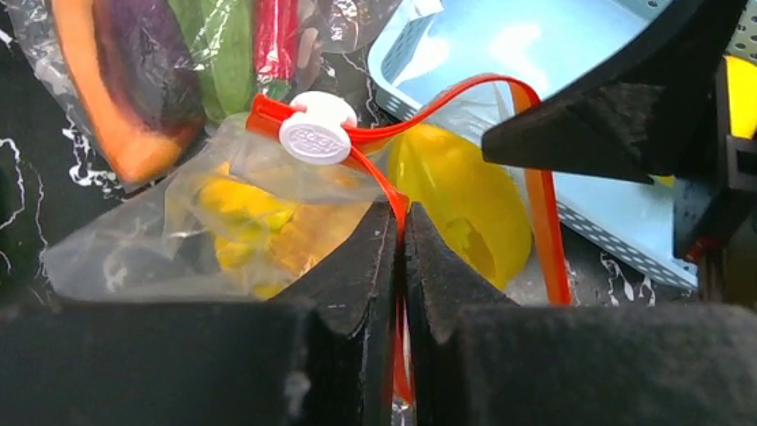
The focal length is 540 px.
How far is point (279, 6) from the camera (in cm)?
36.1
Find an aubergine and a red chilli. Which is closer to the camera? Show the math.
Aubergine: at (146, 63), depth ~ 32.6 cm
Red chilli: at (275, 42), depth ~ 35.8 cm
Comparison: 32.6 < 35.8
Closer to the camera: aubergine
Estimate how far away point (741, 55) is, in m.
0.43
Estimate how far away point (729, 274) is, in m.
0.15
